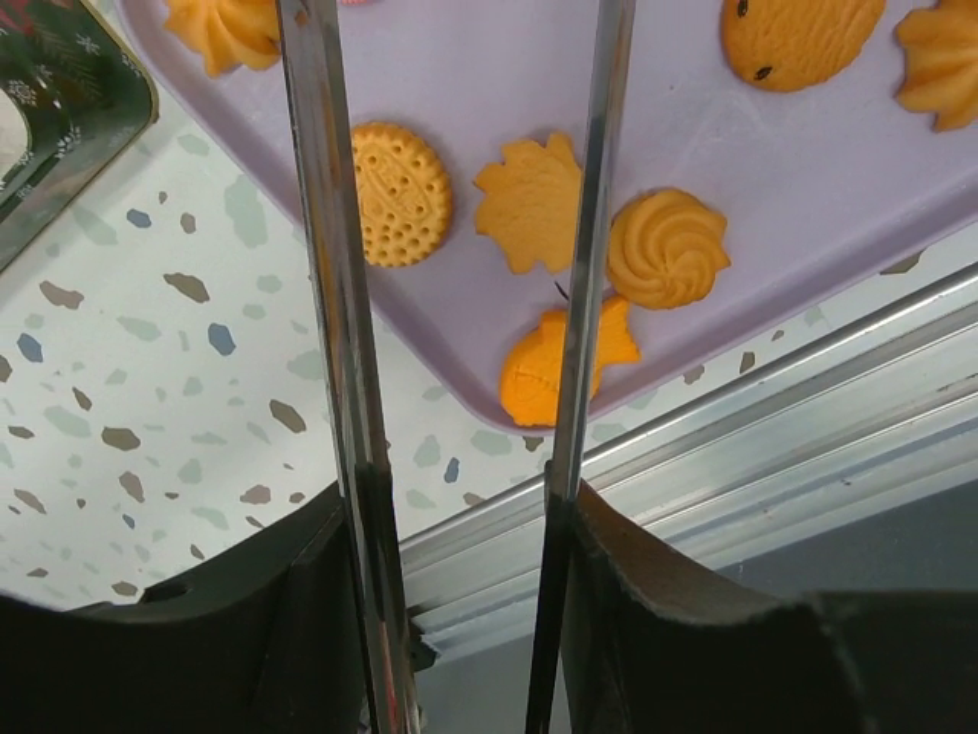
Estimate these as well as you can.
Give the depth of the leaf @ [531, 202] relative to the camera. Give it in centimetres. 19.0 centimeters
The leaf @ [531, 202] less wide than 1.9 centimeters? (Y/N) N
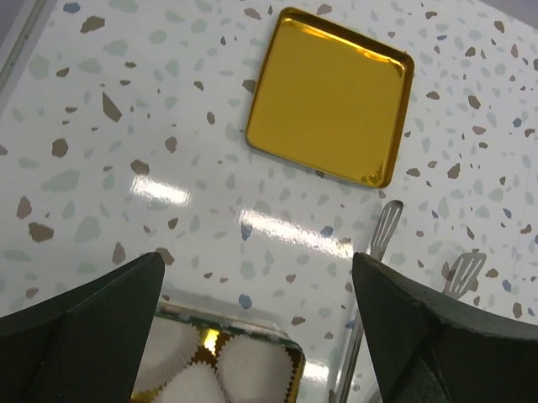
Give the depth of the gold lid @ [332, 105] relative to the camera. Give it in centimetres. 37.8 centimeters
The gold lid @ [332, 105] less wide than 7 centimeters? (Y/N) N
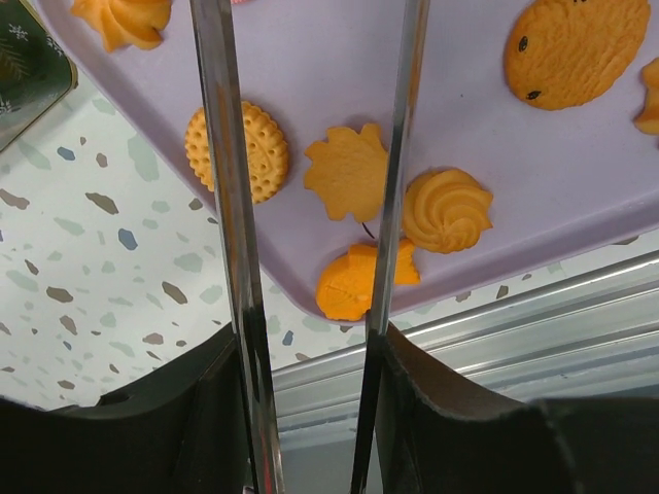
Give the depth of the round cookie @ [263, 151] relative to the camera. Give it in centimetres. 17.4 centimeters
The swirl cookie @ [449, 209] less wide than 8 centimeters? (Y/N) Y
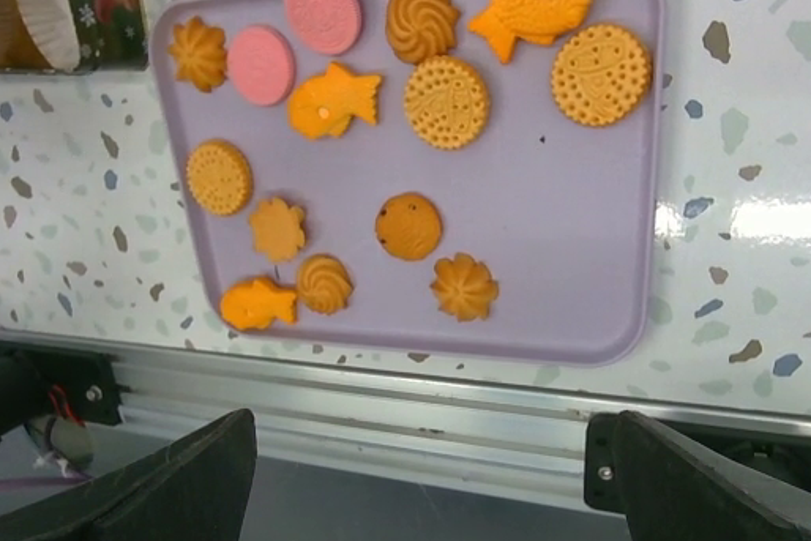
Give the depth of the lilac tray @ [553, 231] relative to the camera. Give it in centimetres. 35.5 centimeters
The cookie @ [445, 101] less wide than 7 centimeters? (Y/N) Y
